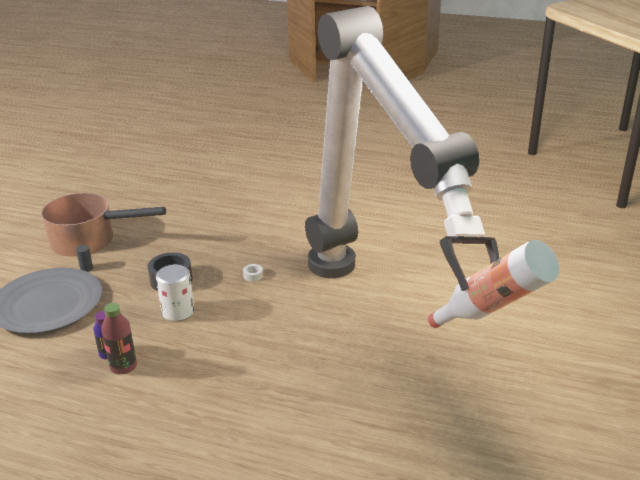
Q: Going by depth from the camera, is the cylinder at pixel <84, 258> the nearer one relative to the spot at <566, 393>? Answer in JSON.
A: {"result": false}
Q: I want the one farther from the camera, the bottle at pixel <118, 340> or the spot at <111, 229>. Answer in JSON.
A: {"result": "spot at <111, 229>"}
Q: Which is the closer of the two, the spot at <324, 50> or the spot at <321, 219>? Answer in JSON.
A: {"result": "spot at <324, 50>"}
Q: Quick one: depth of the can at pixel <175, 292>? (in m) Answer in JSON.
A: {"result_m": 1.72}
Q: Distance from camera to the spot at <462, 117> minus distance to the spot at <211, 369>: what is it? (in m) Answer in JSON.
A: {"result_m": 1.08}
Q: Give me the range from the camera to the spot at <342, 194>. (in m) Answer in JSON.
A: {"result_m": 1.79}
Q: distance from the bottle at pixel <118, 340> to the spot at <321, 219>? (in m) Answer in JSON.
A: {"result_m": 0.55}
